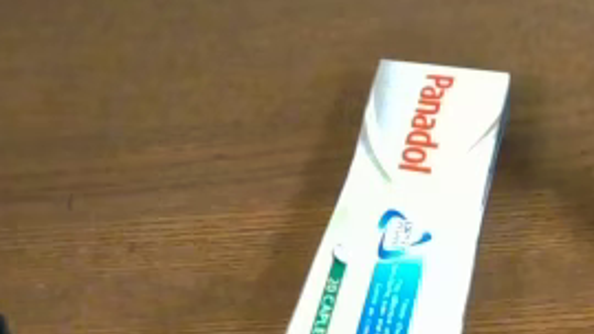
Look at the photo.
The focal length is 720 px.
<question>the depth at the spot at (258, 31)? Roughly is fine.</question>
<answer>The camera sees the spot at (258, 31) at a depth of 0.34m.</answer>
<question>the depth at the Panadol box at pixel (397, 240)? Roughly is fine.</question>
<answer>The camera sees the Panadol box at pixel (397, 240) at a depth of 0.22m.</answer>
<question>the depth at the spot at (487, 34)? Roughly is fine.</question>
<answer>The camera sees the spot at (487, 34) at a depth of 0.31m.</answer>
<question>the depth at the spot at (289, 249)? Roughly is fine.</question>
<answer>The camera sees the spot at (289, 249) at a depth of 0.26m.</answer>
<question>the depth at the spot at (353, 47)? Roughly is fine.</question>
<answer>The camera sees the spot at (353, 47) at a depth of 0.32m.</answer>
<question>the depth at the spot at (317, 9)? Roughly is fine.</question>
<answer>The camera sees the spot at (317, 9) at a depth of 0.34m.</answer>
